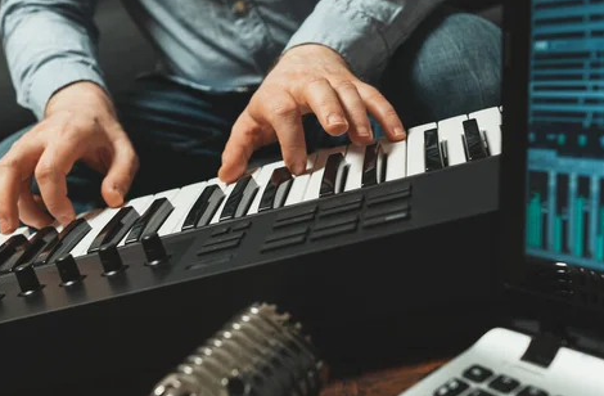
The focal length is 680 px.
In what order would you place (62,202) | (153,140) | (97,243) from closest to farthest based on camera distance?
(97,243) < (62,202) < (153,140)

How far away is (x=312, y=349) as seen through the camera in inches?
14.8

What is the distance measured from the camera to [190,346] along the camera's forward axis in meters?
0.45

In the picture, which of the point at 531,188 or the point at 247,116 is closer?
the point at 531,188

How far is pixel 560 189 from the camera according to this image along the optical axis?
0.38 metres

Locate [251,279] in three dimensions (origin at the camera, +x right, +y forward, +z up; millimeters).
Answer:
(-32, 436, -52)

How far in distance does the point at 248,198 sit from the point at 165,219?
82 mm

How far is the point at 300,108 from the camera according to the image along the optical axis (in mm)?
642

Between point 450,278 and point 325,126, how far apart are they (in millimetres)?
222

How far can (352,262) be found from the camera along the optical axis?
0.43 meters

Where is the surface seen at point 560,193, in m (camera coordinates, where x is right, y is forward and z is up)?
(0.14, 0.38, 0.00)

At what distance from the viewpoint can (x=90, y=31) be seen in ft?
3.60

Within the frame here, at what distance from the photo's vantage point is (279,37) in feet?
3.27

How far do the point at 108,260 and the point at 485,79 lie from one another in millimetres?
460

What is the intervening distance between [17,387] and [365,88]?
393mm

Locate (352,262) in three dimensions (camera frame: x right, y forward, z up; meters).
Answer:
(0.03, 0.43, -0.04)

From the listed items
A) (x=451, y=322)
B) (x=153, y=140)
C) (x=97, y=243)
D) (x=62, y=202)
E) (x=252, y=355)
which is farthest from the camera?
(x=153, y=140)

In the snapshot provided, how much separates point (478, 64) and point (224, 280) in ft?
1.51

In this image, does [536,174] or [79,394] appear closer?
[536,174]

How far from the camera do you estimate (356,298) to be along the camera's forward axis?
0.43 m

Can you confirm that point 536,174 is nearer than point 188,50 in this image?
Yes

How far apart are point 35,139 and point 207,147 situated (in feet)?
0.85

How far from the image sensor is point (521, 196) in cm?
40
